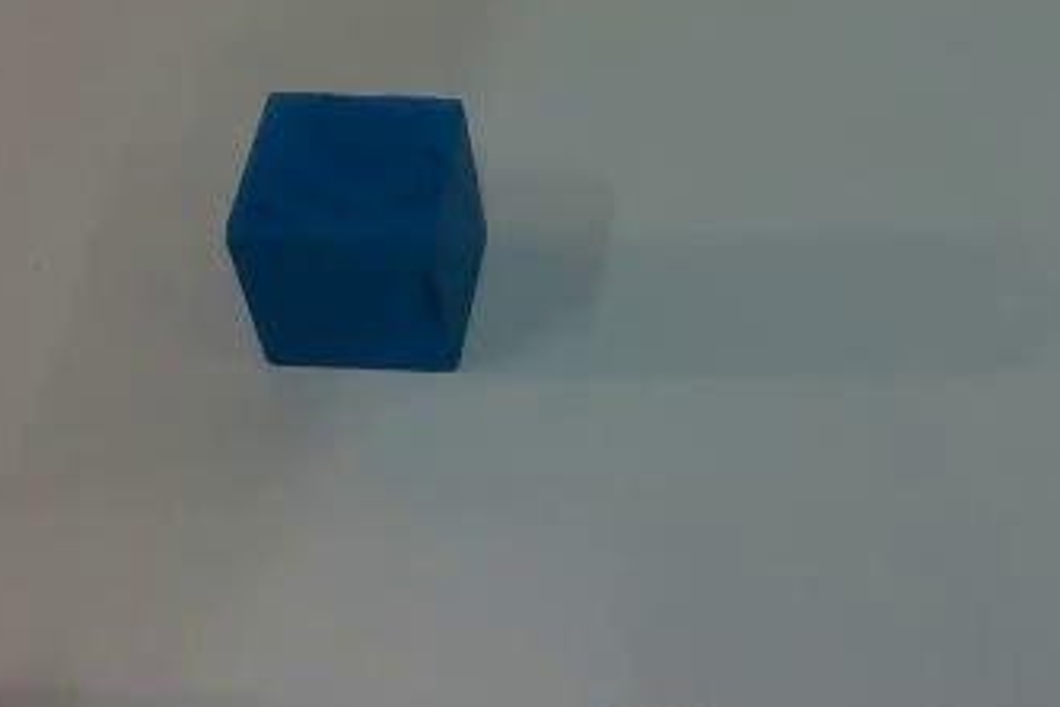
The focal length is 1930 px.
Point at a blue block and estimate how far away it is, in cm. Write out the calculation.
Location: (358, 230)
Edges: (352, 364), (360, 97)
Size in the image = √((360 - 352)² + (364 - 97)²) = 267 px
Actual size ≈ 6.7 cm
Depth = focal length × actual size / size in the image = 1930 × 6.7 / 267 = 48.4 cm
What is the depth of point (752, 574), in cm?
45.7
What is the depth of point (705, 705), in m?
0.435
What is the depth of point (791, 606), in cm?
45.2
